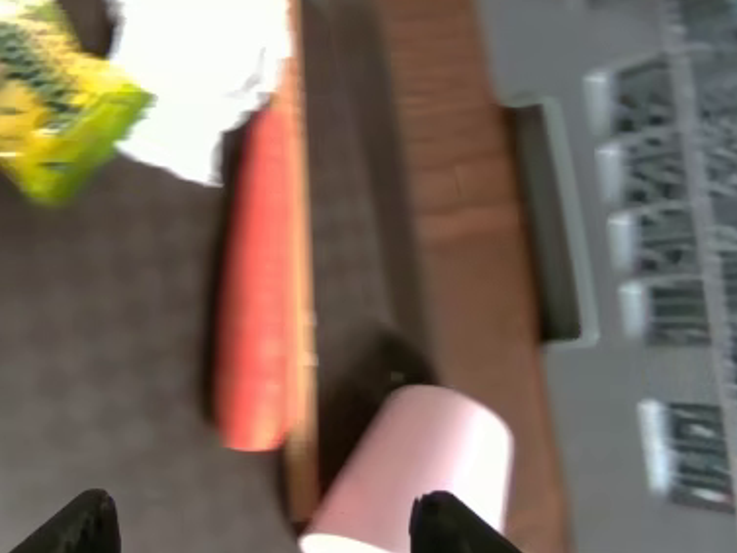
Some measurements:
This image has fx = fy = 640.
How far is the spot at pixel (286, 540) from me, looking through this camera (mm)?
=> 268 millimeters.
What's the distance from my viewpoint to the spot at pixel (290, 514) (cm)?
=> 27.0 centimeters.
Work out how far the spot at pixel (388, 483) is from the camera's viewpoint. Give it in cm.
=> 24.6 centimeters.
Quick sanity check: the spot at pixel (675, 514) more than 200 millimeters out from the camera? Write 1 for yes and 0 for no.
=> 1
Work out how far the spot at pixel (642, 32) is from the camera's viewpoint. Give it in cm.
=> 35.2 centimeters.
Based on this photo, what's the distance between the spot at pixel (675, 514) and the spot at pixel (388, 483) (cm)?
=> 23.1 centimeters.
